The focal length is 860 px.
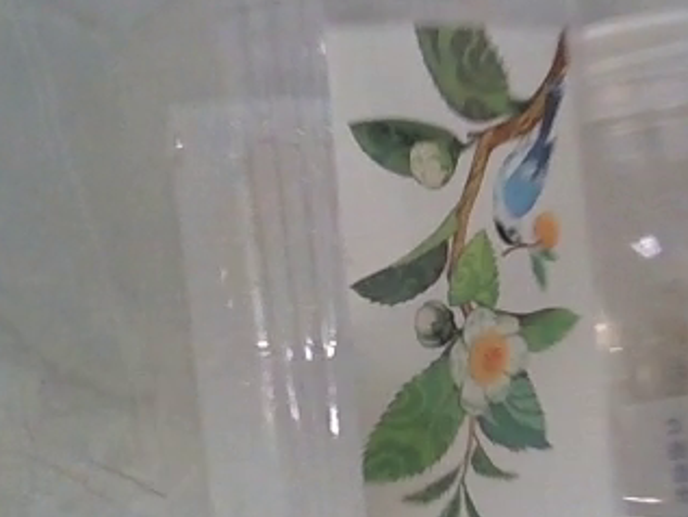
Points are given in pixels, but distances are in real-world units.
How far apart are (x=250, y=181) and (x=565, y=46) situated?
6.5 cm

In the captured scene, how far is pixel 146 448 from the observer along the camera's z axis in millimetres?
146

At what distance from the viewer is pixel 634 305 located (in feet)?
0.673

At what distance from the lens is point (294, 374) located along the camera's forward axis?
0.523 feet

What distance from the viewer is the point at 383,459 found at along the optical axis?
0.098 meters

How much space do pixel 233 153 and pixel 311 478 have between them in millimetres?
62

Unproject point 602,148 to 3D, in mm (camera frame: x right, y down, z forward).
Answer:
(62, -26, 199)

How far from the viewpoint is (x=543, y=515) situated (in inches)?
4.37

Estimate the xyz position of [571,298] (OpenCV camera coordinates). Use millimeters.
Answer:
(31, 5, 112)

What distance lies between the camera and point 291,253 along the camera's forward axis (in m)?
0.159

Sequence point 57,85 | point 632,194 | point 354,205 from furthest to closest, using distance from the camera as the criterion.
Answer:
point 632,194 → point 57,85 → point 354,205

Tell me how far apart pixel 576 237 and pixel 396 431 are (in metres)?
0.036

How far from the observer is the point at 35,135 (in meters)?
0.137

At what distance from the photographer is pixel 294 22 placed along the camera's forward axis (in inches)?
6.25

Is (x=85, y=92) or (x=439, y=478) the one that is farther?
(x=85, y=92)

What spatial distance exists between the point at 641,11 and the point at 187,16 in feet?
0.382

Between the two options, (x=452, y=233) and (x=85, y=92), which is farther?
(x=85, y=92)

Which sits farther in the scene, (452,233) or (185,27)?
(185,27)

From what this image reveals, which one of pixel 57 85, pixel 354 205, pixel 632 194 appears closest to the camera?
pixel 354 205

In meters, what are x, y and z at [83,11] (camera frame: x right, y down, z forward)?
(-0.041, -0.039, 0.141)

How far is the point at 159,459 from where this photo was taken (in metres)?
0.147

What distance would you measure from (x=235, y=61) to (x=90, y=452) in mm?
70

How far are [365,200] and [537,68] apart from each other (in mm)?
31
